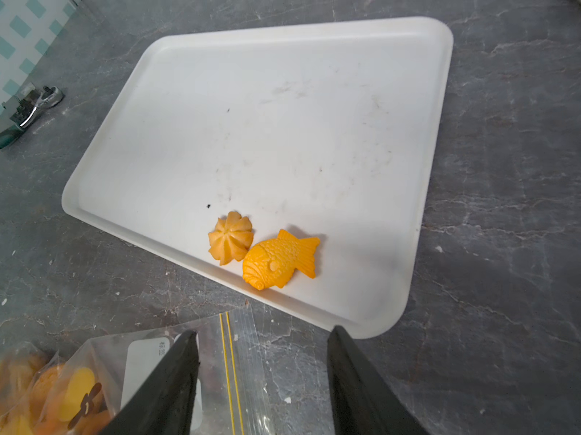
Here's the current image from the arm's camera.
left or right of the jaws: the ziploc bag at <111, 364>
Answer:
Left.
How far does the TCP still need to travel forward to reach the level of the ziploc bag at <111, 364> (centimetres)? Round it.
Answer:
About 5 cm.
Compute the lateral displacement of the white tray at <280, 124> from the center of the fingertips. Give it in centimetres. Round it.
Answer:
2 cm to the right.
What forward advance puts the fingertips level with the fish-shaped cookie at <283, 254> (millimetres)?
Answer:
About 91 mm.
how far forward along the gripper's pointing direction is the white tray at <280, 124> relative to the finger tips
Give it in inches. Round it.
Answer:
About 8 in.
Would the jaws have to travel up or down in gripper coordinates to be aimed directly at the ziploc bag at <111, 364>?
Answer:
Down.
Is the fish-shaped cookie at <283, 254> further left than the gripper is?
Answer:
No.
